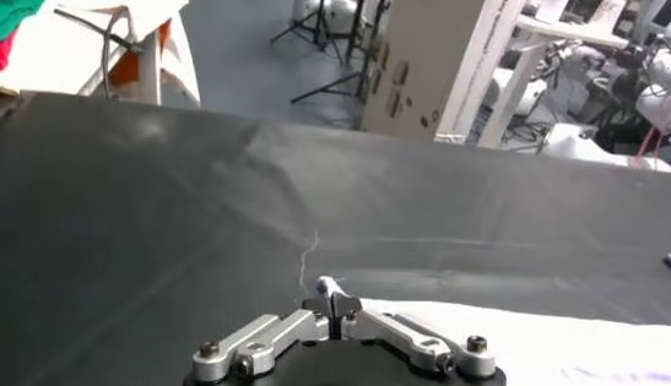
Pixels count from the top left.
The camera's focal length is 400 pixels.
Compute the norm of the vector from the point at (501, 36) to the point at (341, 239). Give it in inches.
41.5 in

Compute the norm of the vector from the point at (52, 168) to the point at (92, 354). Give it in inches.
6.7 in

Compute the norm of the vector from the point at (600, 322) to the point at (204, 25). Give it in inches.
132.5 in

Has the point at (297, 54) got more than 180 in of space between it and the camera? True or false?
False

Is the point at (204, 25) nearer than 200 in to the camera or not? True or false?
True

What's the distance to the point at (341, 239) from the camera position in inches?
11.8 in

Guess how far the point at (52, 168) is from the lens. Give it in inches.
11.5 in

